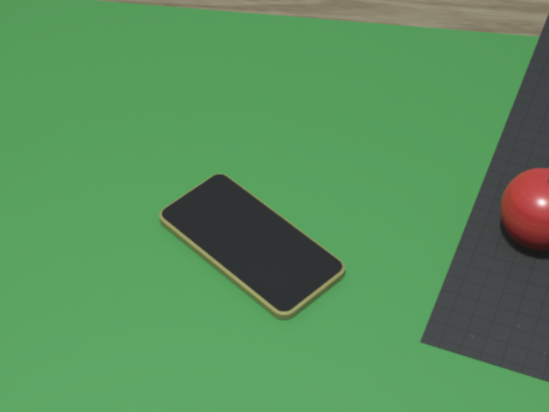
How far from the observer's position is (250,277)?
0.890m

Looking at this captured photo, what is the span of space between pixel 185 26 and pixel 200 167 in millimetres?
193

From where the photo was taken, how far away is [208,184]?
95.9 cm

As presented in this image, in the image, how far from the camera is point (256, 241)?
3.003 ft

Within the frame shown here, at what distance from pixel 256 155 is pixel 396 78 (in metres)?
0.160

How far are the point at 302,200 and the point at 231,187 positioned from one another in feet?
0.194

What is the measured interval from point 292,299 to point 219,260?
0.224 ft

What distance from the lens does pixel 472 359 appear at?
2.778 feet

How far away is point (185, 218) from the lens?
93.3 cm

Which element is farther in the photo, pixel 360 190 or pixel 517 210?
pixel 360 190

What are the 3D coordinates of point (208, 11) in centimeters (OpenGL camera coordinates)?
(-6.3, 18.8, -113.1)

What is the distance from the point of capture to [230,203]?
94.4 centimetres

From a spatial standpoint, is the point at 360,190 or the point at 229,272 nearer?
the point at 229,272

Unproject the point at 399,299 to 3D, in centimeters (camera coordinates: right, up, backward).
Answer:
(9.4, -7.0, -88.5)

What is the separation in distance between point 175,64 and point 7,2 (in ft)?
0.642

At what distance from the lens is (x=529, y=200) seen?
88.0 cm

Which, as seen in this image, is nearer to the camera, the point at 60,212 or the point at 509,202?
the point at 509,202

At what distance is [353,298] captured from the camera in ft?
2.908

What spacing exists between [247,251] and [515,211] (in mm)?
208

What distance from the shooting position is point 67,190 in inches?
38.05

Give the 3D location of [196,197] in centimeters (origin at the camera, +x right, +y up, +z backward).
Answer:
(-6.4, 0.7, -94.8)
